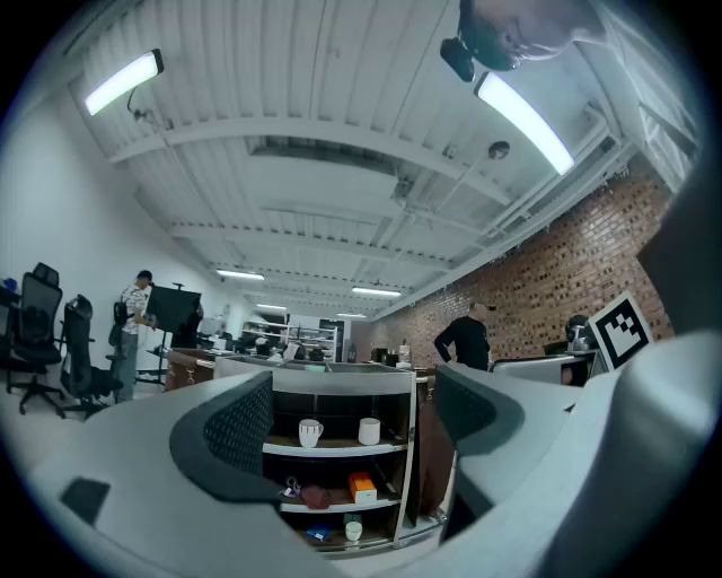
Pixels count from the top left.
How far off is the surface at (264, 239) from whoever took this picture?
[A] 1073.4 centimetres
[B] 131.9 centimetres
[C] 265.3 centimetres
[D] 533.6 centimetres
[C] 265.3 centimetres
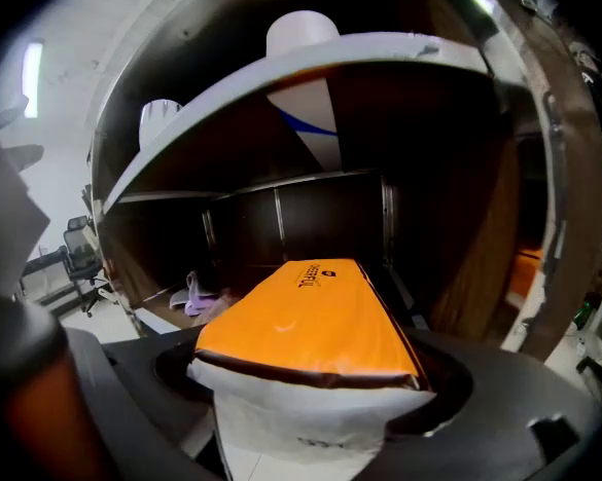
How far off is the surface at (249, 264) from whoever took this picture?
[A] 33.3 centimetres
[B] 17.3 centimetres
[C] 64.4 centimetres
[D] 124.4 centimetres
[C] 64.4 centimetres
